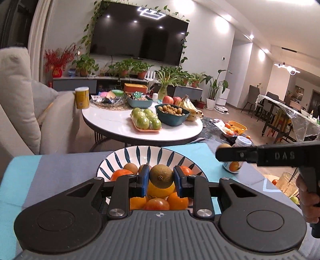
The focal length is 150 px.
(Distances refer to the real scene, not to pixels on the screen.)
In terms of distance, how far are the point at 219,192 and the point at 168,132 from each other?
65.2 cm

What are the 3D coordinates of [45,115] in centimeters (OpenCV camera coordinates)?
(-48.7, -7.9, 49.8)

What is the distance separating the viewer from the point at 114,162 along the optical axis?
25.6cm

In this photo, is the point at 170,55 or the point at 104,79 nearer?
the point at 104,79

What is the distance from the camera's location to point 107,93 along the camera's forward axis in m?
1.037

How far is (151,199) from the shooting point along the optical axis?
0.187 m

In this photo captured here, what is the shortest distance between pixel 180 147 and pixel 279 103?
2122mm

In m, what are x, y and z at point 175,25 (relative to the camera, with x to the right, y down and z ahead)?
(0.290, -2.012, 2.230)

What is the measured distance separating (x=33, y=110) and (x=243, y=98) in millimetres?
4977

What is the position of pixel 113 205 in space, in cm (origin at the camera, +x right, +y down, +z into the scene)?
(-2.3, 3.5, 6.6)

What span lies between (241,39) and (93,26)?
12.956ft

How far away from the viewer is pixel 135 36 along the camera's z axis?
2.076 m

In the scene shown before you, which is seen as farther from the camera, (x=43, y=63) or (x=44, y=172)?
(x=43, y=63)

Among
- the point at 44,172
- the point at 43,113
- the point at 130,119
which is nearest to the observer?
the point at 44,172

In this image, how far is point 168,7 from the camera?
202.1cm

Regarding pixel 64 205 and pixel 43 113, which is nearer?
pixel 64 205

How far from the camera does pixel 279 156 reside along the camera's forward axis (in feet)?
0.344

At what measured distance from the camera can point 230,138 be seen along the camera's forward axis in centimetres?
100.2

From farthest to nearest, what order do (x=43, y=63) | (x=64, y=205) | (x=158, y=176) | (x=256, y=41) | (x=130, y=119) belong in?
(x=256, y=41) → (x=43, y=63) → (x=130, y=119) → (x=158, y=176) → (x=64, y=205)

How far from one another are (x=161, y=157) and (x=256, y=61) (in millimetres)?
5241

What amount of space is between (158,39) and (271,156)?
273.6 centimetres

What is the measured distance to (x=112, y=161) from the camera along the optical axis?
25.4 cm

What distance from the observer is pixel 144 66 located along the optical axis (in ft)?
7.608
